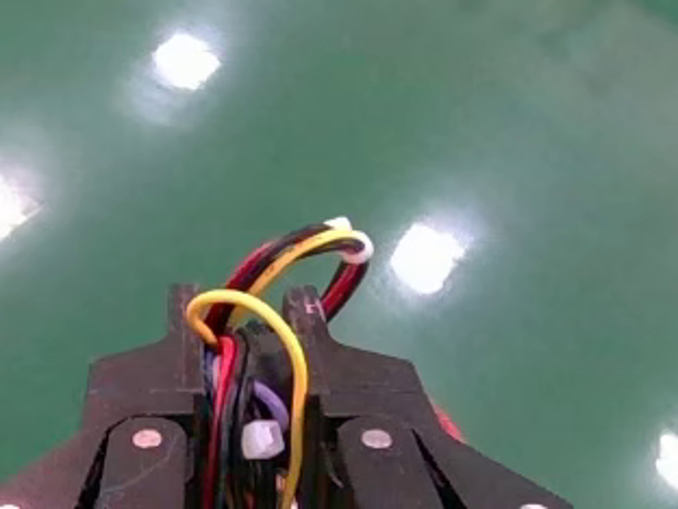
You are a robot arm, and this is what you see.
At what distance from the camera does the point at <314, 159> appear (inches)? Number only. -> 92.7
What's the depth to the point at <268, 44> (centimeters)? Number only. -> 255.0
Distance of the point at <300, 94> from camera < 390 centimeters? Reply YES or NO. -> YES.
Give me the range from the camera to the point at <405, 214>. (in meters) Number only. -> 2.432
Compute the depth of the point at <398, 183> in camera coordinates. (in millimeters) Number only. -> 2505
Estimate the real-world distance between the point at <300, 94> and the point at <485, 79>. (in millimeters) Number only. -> 847
